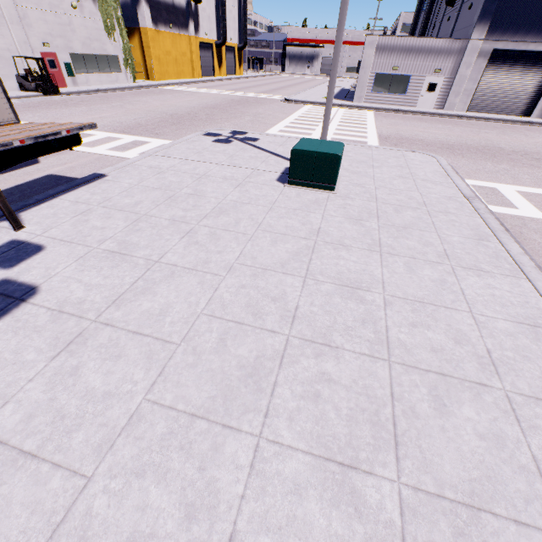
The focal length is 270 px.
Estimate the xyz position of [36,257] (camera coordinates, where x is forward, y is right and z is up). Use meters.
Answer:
(4.57, -3.95, 0.24)

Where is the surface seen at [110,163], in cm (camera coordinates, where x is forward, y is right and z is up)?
(936, -554, 373)

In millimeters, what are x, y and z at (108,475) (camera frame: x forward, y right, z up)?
(2262, -1353, -1707)

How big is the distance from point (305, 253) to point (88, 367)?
11.9 feet

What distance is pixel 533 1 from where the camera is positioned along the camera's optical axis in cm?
1975

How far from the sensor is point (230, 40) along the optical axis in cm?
4997

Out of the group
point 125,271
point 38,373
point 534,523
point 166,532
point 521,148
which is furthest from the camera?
point 521,148

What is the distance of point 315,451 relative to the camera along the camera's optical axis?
8.13ft

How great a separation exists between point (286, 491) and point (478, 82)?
32468 millimetres

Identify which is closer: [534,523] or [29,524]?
[29,524]

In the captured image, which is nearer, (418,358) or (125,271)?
(418,358)

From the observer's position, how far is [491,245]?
5641 millimetres

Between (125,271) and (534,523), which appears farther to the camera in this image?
(125,271)

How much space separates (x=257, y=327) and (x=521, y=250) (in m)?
5.71

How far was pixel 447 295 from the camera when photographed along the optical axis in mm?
4293

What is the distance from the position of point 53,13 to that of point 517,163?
33542 millimetres

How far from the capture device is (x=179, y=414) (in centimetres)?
267

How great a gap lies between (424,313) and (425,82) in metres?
28.8

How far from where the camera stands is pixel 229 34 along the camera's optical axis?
49.4 meters

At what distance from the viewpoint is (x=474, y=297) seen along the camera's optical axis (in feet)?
14.1

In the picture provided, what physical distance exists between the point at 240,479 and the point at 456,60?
32.1m

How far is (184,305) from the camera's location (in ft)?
12.7

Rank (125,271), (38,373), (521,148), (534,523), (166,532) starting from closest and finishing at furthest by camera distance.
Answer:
(166,532), (534,523), (38,373), (125,271), (521,148)
